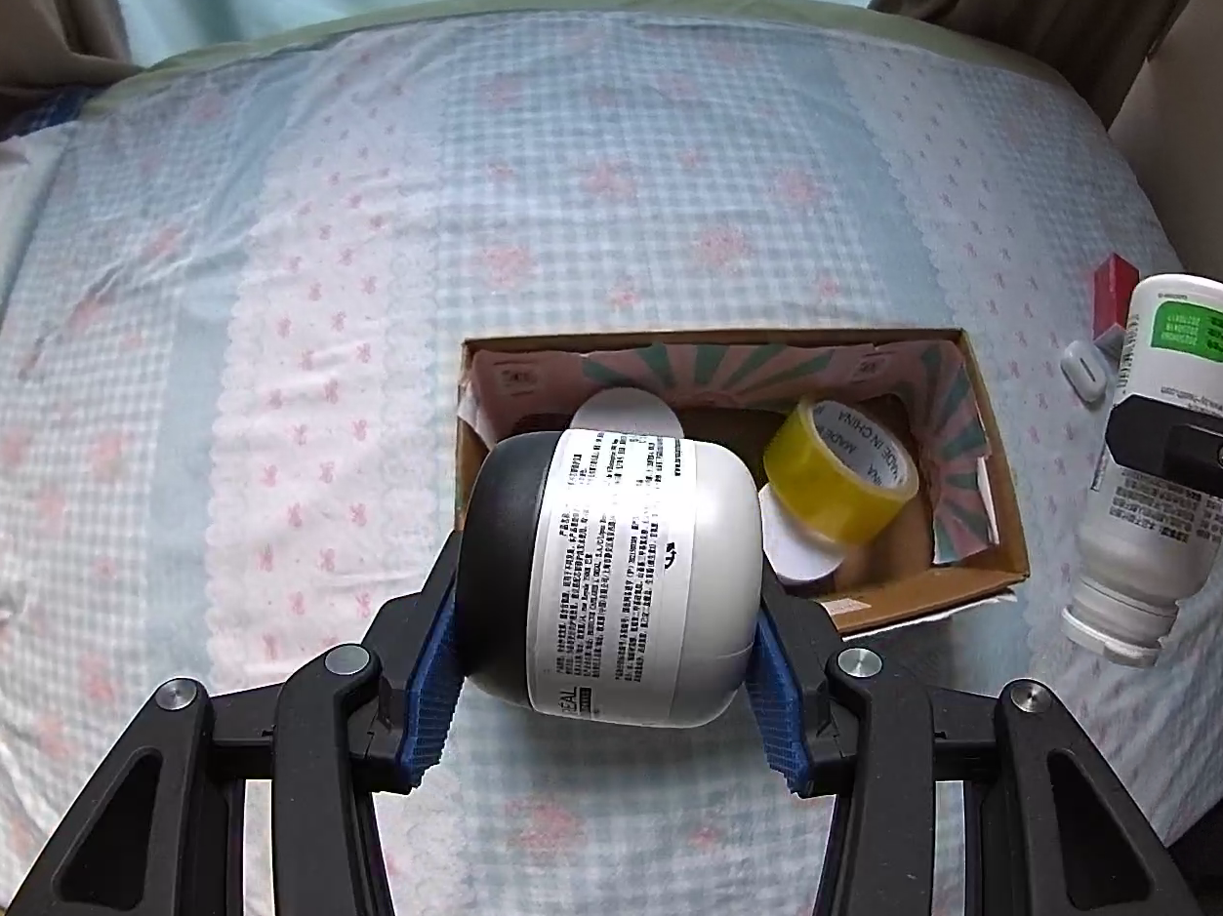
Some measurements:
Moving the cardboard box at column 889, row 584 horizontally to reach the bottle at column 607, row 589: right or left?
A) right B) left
B
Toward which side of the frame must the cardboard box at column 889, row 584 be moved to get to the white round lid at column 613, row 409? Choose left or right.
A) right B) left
B
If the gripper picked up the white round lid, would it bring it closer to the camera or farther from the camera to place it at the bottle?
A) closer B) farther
A
